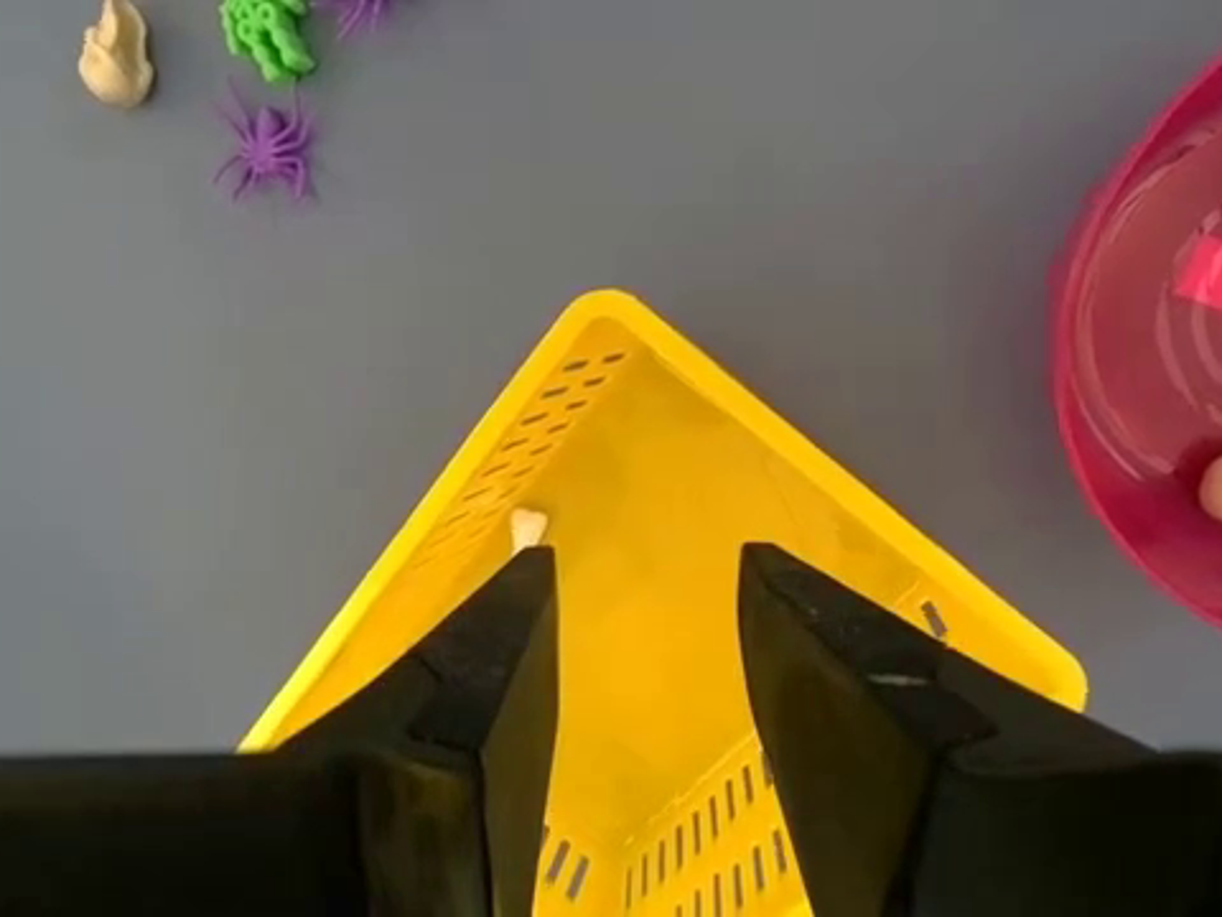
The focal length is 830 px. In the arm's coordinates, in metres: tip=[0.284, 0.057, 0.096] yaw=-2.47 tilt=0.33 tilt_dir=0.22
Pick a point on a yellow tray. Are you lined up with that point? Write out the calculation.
Yellow tray: at (625, 441)
Spot straight below the gripper: (729, 447)
Error right in the image: about -0.026 m
Error up in the image: about 0.000 m
Image right, in the arm's axes = (cos(yaw), sin(yaw)) = (cos(-2.47), sin(-2.47)) = (-0.783, -0.622)
Image up, in the arm's axes = (-sin(yaw), cos(yaw)) = (0.622, -0.783)
Move = error right * image right + error up * image up = -0.026 * (-0.783, -0.622) + 0.000 * (0.622, -0.783) = (0.020, 0.016) m
Target = tip + move = (0.284, 0.057) + (0.020, 0.016) = (0.304, 0.073) m
Length of the move = sqrt(0.020^2 + 0.016^2) = 0.026 m
Lined up (within 0.02 m)? 0.026 >= 0.02, so no
